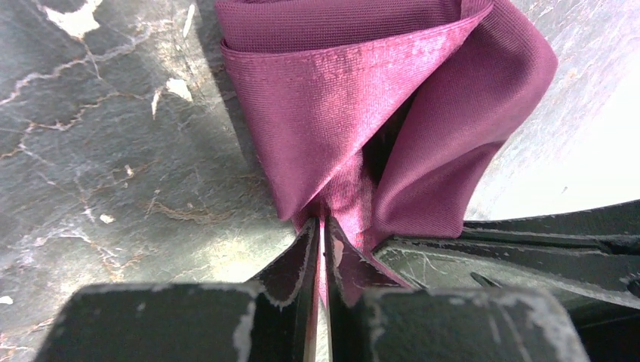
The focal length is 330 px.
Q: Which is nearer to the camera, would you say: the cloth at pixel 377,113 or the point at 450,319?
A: The closer one is the point at 450,319.
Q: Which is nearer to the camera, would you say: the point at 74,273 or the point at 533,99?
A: The closer one is the point at 74,273.
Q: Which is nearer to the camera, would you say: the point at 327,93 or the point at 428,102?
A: The closer one is the point at 327,93.
